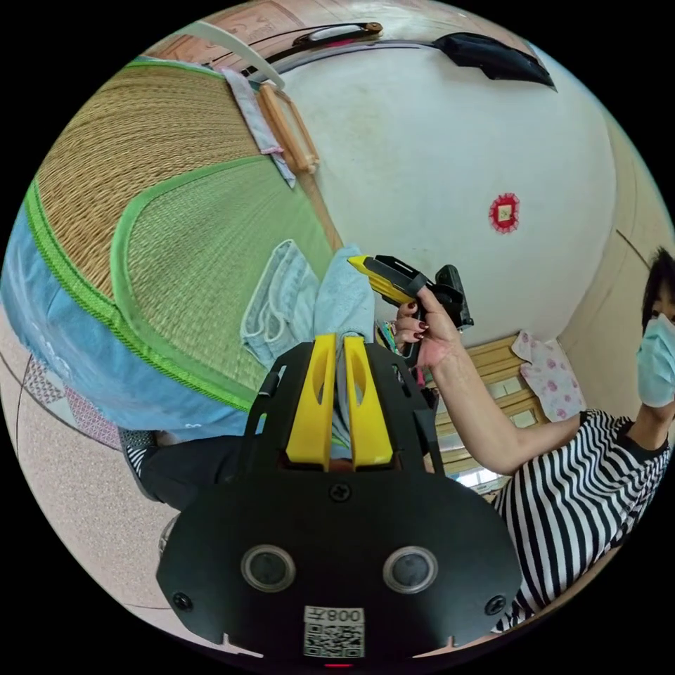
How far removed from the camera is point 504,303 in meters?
1.444

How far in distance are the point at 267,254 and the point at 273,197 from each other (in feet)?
0.672

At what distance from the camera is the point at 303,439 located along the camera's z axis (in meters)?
0.067

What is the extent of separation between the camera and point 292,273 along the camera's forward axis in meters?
0.360

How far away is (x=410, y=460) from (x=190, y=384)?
0.597 feet

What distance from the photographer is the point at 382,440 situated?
0.067 m

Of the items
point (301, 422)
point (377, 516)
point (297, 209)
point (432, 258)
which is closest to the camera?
point (377, 516)

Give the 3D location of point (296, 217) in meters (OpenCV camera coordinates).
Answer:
(-0.139, -0.380, 0.514)

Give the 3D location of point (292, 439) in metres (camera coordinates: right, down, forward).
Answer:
(-0.018, 0.035, 0.067)

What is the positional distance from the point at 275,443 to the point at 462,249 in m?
1.472

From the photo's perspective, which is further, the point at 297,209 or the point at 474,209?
the point at 474,209

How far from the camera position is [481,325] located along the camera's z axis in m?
1.697

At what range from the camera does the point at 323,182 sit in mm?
808

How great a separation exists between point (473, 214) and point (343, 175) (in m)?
0.791

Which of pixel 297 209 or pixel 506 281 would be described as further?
pixel 506 281

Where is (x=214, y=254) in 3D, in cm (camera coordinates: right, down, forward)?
(-15.8, -11.2, 20.0)

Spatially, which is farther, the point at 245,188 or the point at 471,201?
the point at 471,201

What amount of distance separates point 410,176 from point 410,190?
8.0 centimetres

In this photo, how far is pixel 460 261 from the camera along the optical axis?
3.831 ft

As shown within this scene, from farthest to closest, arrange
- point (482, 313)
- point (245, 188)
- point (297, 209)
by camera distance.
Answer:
1. point (482, 313)
2. point (297, 209)
3. point (245, 188)

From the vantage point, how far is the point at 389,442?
0.223ft

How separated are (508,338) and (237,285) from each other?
258.2 cm

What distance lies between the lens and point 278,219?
40.3 cm
